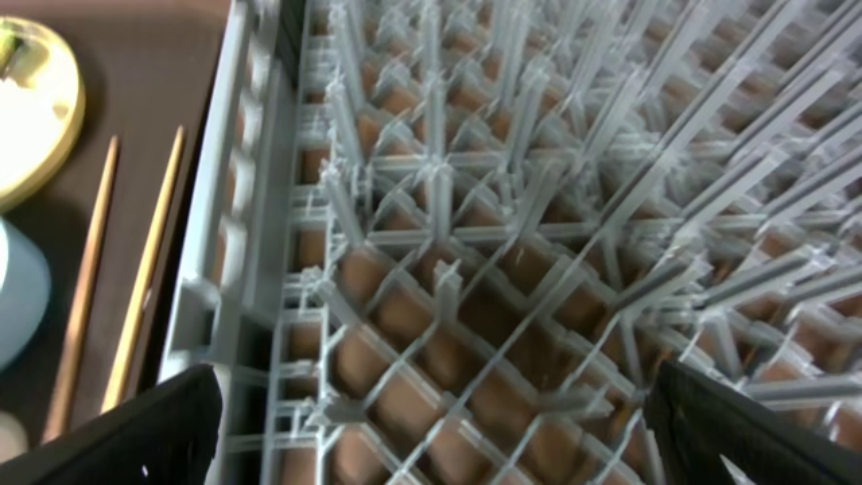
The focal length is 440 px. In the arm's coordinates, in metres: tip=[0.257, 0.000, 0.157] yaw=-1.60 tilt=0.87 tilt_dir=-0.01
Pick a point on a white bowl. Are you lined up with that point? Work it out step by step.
White bowl: at (24, 276)
Going straight down, the gripper lands at: (434, 427)
Offset right in the picture ≈ -0.241 m
Offset up in the picture ≈ 0.079 m
Picture right, in the arm's axes = (cos(yaw), sin(yaw)) = (cos(-1.60), sin(-1.60)) = (-0.029, -1.000)
Picture up, in the arm's axes = (-sin(yaw), cos(yaw)) = (1.000, -0.029)
Move = offset right × picture right + offset up × picture up = -0.241 × (-0.029, -1.000) + 0.079 × (1.000, -0.029) = (0.086, 0.239) m
Goal = tip + move = (0.257, 0.000) + (0.086, 0.239) = (0.343, 0.239) m
Distance to move = √(0.086² + 0.239²) = 0.254 m
Lined up (within 0.02 m)? 0.254 ≥ 0.02, so no
